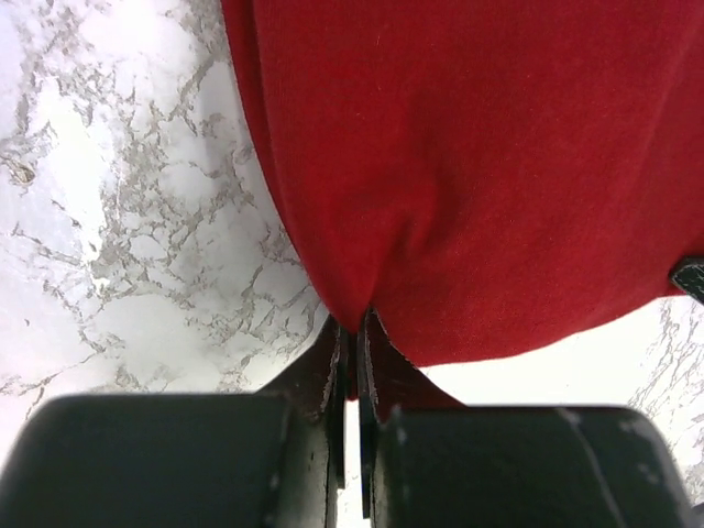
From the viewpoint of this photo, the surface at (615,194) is 15.9 cm away.
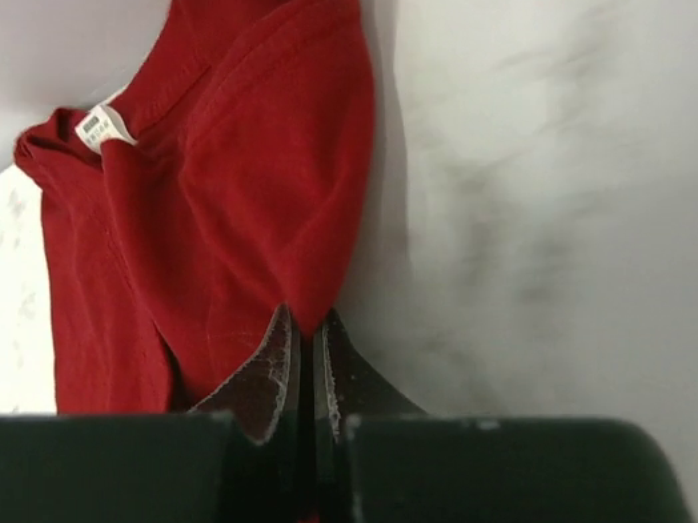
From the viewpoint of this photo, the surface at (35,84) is 24.0 cm away.
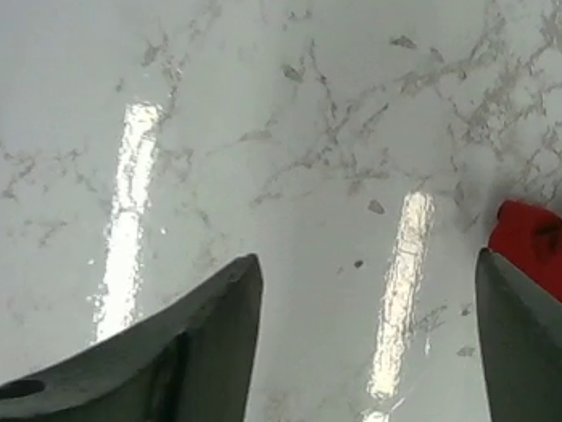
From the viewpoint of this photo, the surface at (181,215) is 34.3 cm away.
